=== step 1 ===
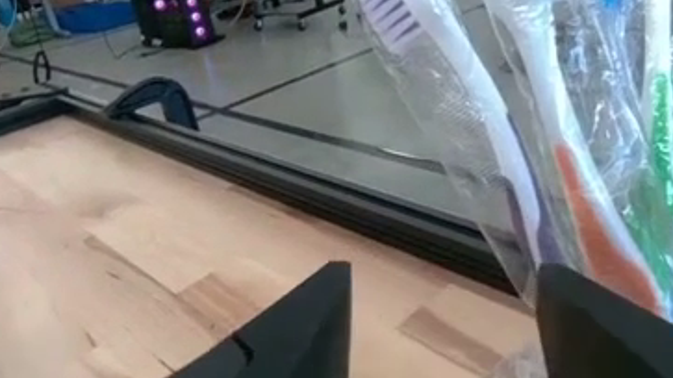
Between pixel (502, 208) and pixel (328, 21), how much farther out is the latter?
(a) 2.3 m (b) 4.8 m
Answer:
b
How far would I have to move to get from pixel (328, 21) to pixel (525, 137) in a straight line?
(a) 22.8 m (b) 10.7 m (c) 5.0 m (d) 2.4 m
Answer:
c
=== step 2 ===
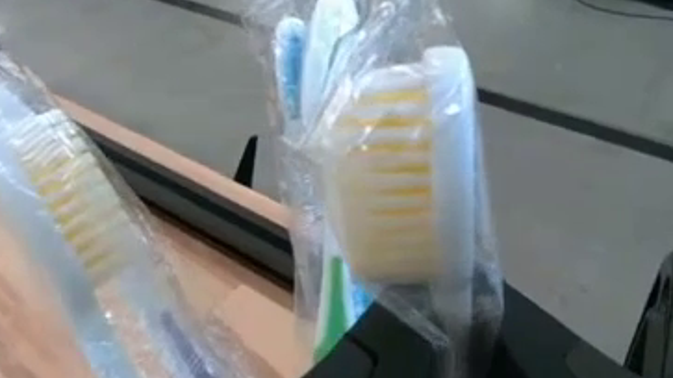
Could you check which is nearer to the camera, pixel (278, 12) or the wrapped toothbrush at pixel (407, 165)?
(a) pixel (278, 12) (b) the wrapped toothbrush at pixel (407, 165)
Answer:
b
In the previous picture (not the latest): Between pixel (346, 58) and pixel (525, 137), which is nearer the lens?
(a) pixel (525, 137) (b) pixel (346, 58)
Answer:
a
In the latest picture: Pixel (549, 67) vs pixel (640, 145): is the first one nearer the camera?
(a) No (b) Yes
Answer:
a
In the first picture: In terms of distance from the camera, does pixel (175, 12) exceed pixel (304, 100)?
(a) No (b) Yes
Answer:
b
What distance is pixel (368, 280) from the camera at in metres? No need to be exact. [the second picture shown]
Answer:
0.1 m
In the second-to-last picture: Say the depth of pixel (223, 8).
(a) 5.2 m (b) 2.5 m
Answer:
a
